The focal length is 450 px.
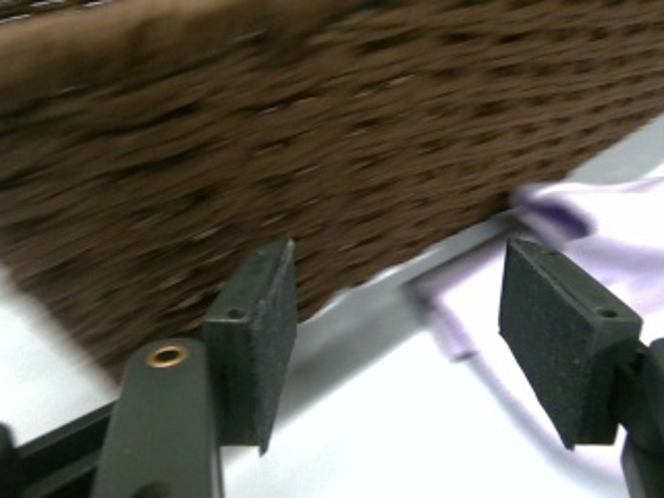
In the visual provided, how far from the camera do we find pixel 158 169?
0.297 feet

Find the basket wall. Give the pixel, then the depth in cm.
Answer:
(277, 133), 10.1 cm

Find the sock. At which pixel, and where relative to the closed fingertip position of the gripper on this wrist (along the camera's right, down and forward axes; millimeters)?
(640, 239), offset (110, -11, 62)

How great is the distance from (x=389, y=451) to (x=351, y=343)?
1.55 inches

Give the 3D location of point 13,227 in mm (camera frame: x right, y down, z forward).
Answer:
(-56, -4, 81)

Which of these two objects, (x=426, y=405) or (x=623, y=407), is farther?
(x=426, y=405)

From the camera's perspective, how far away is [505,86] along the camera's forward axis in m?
0.140

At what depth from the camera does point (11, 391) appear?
154mm

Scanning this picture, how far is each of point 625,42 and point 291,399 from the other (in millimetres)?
183

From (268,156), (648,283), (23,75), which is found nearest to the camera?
(23,75)

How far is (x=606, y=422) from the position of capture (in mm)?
72

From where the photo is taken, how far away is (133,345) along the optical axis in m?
0.122

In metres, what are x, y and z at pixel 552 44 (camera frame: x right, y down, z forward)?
(0.071, -0.065, 0.140)

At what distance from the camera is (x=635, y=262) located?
0.176m

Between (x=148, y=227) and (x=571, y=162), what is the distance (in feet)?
0.658

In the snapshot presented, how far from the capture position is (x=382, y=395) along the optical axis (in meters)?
0.154

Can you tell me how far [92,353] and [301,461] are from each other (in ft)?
0.229

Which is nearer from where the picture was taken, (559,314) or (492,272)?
(559,314)

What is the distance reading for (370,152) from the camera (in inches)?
4.89
